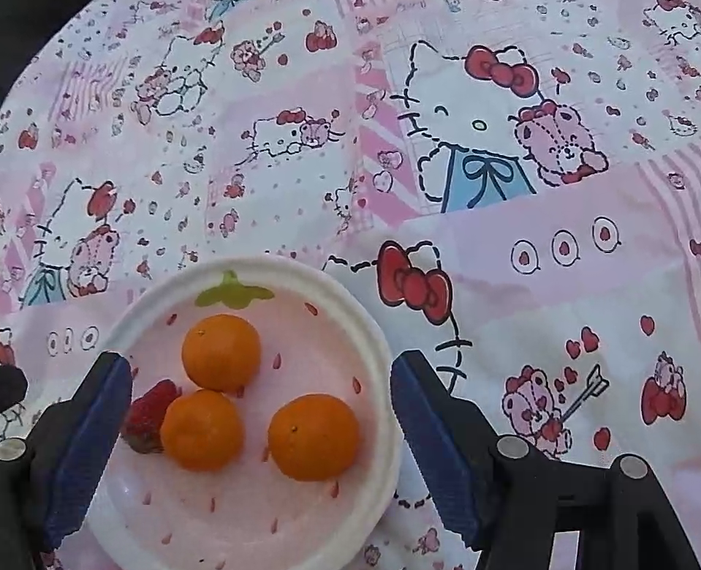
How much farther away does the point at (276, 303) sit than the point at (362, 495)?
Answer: The point at (276, 303) is farther by 62 mm.
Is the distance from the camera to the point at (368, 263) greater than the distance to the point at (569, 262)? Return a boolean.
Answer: true
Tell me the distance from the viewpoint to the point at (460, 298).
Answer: It's 213 mm away.
